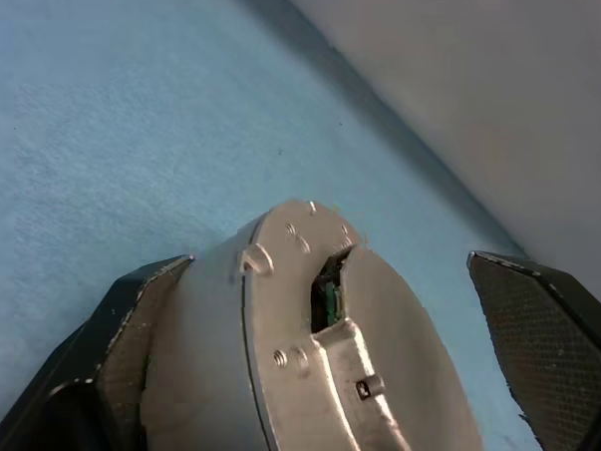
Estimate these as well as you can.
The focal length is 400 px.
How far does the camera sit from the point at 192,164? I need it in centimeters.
16.7
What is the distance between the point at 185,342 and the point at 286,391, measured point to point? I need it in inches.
0.8
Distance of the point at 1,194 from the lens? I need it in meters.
0.104
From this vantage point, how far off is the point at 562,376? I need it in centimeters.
6.7
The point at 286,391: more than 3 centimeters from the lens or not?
yep
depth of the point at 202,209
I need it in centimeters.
15.6
